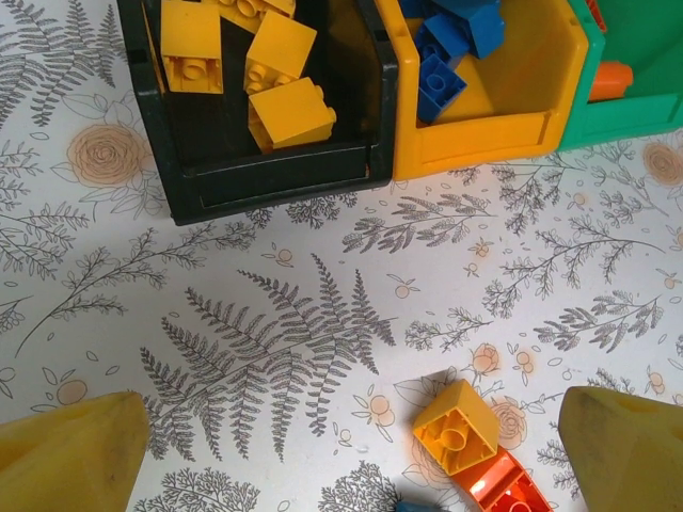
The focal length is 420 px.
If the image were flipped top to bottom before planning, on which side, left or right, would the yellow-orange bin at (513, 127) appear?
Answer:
right
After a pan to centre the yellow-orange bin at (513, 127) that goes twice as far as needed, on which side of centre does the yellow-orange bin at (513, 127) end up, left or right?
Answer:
left
